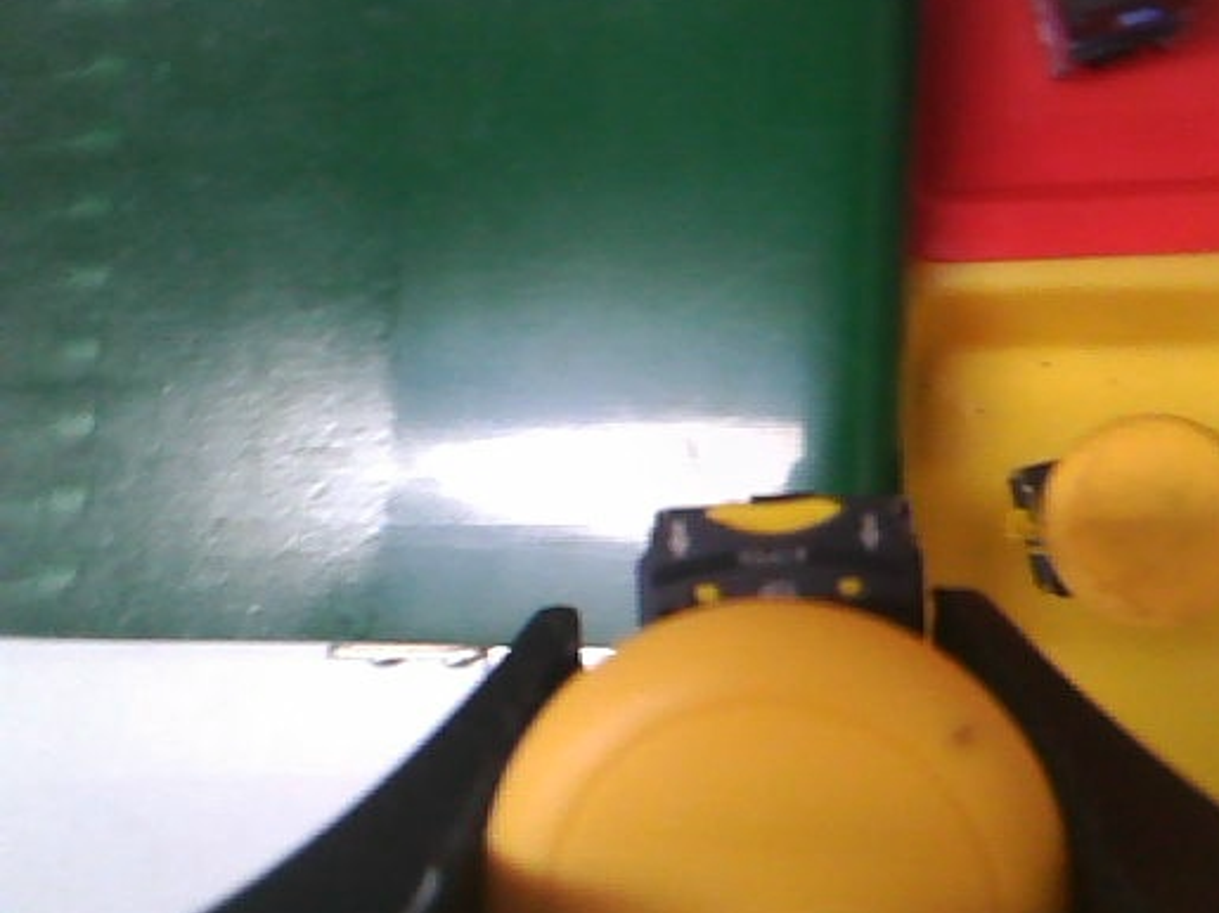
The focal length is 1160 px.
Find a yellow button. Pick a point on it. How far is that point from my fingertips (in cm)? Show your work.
Where the fingertips would meet: at (779, 692), depth ≈ 11.7 cm
Yellow button: at (1153, 500), depth ≈ 20.7 cm
Ahead = object depth − fingertip depth = 20.7 − 11.7 = 9.0 cm
Right of the fingertips ≈ 6.8 cm
Down from the fingertips ≈ -0.9 cm
Distance = √(ahead² + right² + down²) = √(9.0² + 6.8² + (-0.9)²) = 11.3 cm
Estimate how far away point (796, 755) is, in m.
0.08
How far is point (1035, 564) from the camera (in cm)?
25.7
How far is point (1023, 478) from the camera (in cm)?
25.3
